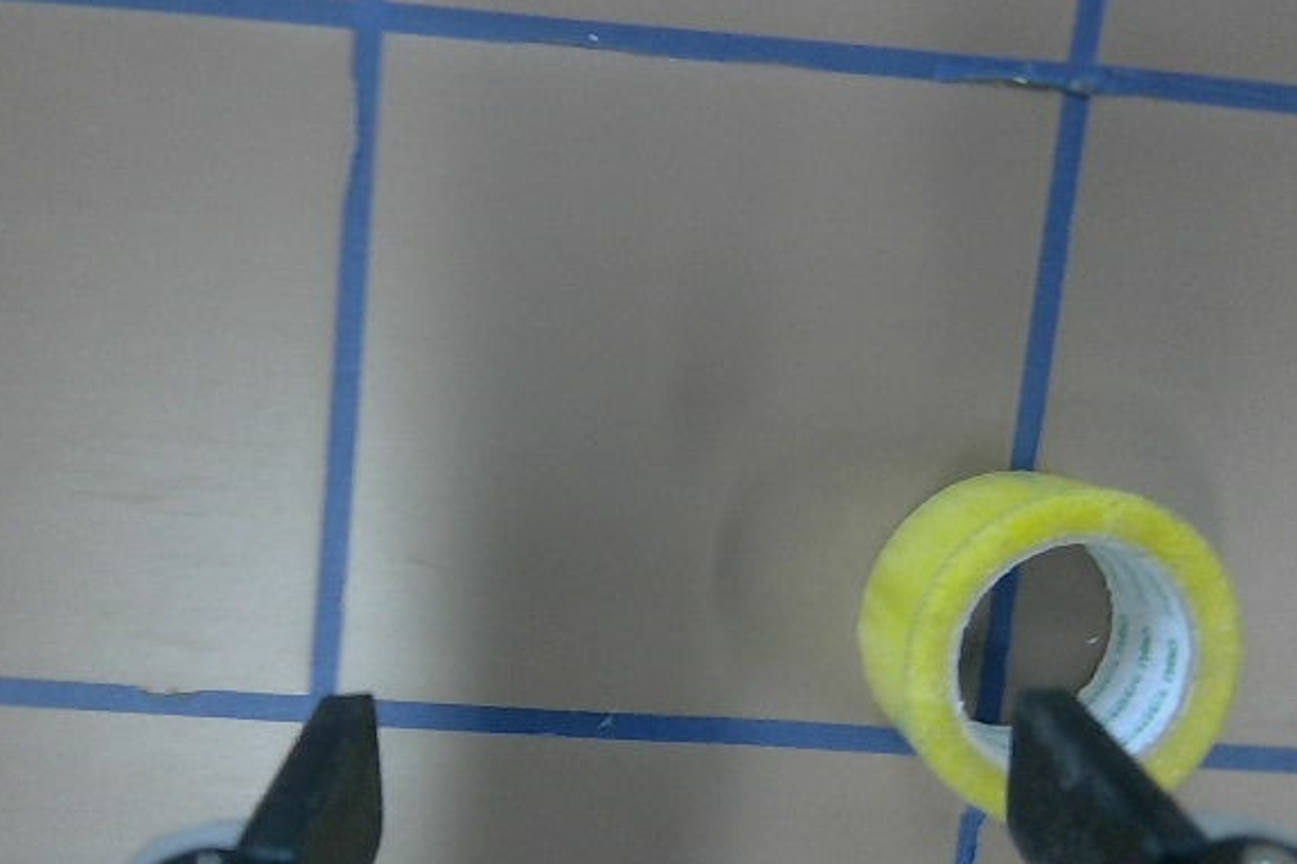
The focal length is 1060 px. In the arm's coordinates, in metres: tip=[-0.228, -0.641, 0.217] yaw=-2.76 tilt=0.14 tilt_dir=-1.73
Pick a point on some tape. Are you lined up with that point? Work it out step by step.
Tape: pixel (1162, 686)
Spot straight below the gripper: (621, 520)
Offset right in the image ~ 0.176 m
Offset up in the image ~ -0.055 m
Image right, in the arm's axes = (cos(yaw), sin(yaw)) = (cos(-2.76), sin(-2.76)) = (-0.928, -0.372)
Image up, in the arm's axes = (-sin(yaw), cos(yaw)) = (0.372, -0.928)
Move = offset right * image right + offset up * image up = 0.176 * (-0.928, -0.372) + (-0.055) * (0.372, -0.928) = (-0.184, -0.014) m
Goal = tip + move = (-0.228, -0.641) + (-0.184, -0.014) = (-0.412, -0.655) m
Distance to move = sqrt((-0.184)**2 + (-0.014)**2) = 0.185 m
Lined up (within 0.02 m)? 0.185 >= 0.02, so no
